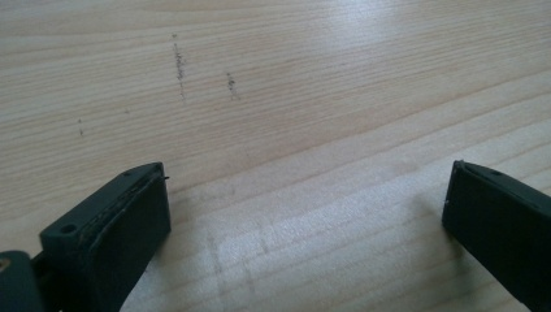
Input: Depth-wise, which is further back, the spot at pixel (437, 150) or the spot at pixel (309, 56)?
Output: The spot at pixel (309, 56)
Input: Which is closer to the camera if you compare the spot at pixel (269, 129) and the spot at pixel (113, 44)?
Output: The spot at pixel (269, 129)
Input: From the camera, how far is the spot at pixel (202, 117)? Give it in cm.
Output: Approx. 11.6cm
